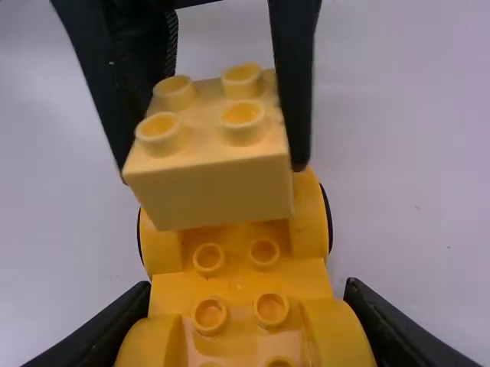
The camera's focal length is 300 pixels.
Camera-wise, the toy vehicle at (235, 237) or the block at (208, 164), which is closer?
the block
